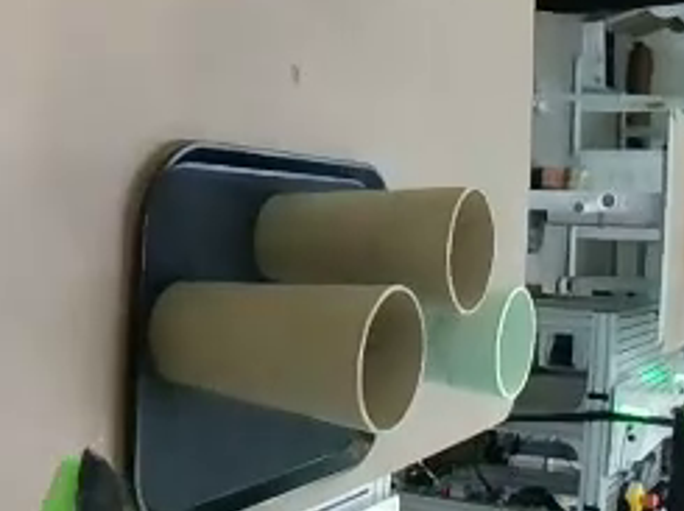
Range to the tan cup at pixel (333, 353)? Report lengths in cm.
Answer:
54.6 cm
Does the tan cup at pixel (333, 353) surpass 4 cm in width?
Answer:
yes
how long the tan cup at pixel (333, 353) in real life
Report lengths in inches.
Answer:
6.6 in
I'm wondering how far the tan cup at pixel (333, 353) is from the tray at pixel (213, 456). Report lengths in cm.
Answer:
19.5 cm
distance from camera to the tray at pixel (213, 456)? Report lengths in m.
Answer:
0.688 m
